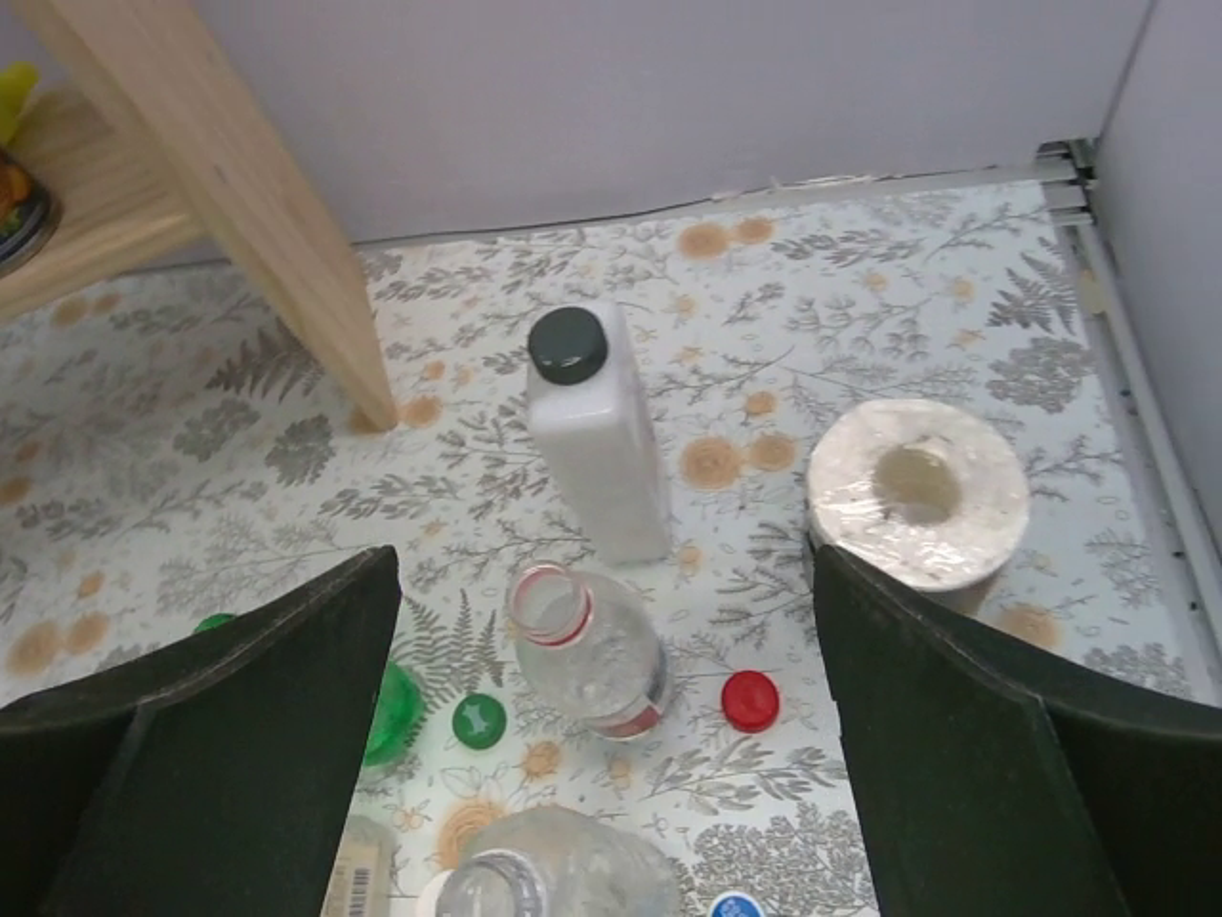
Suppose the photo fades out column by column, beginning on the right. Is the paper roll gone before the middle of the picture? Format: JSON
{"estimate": "yes"}

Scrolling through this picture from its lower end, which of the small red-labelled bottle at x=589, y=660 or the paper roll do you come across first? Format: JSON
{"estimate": "the small red-labelled bottle"}

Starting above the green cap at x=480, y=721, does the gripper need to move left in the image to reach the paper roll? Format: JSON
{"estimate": "no"}

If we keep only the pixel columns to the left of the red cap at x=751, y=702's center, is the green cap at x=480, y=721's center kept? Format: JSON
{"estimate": "yes"}

